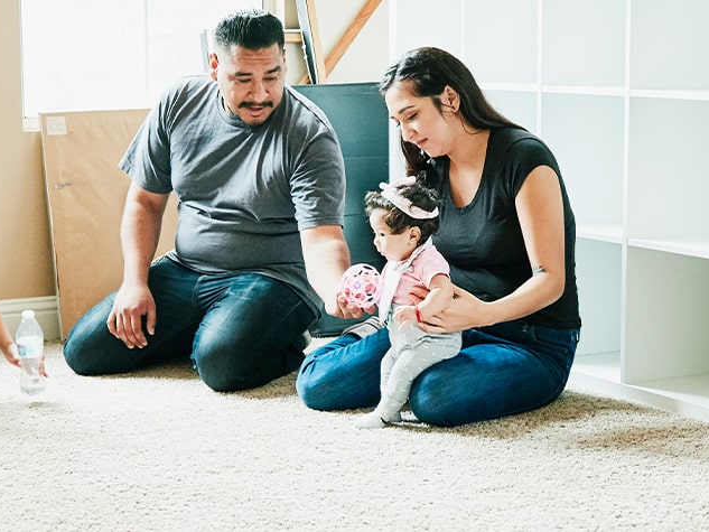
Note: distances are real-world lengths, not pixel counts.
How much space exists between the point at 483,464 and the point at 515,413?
0.44 m

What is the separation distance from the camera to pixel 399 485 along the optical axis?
2.79 metres

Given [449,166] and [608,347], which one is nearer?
[449,166]

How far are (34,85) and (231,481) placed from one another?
1.93 metres

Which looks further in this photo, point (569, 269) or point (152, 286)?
point (152, 286)

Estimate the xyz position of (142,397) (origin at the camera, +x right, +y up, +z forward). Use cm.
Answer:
(-47, -29, 360)

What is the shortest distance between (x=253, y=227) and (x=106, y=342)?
0.44 m

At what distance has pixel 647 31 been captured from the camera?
136 inches

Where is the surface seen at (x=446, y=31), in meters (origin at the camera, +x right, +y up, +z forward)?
(0.22, 0.57, 3.98)

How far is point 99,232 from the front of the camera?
441 centimetres

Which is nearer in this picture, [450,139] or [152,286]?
[450,139]

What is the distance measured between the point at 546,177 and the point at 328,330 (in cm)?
129

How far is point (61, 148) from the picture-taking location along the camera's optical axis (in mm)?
4346

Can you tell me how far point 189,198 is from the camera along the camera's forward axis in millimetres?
3929

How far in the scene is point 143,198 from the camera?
13.0 ft

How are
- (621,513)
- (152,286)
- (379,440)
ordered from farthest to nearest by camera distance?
(152,286) → (379,440) → (621,513)

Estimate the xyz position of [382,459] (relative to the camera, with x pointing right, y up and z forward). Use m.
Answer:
(0.05, -0.35, 2.98)

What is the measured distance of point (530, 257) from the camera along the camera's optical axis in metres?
3.22

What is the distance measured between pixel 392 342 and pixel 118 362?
888 millimetres

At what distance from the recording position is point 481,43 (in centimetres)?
397

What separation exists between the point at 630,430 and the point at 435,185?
64 cm

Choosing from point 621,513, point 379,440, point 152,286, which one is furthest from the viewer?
point 152,286

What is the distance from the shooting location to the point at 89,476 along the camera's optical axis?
9.38ft
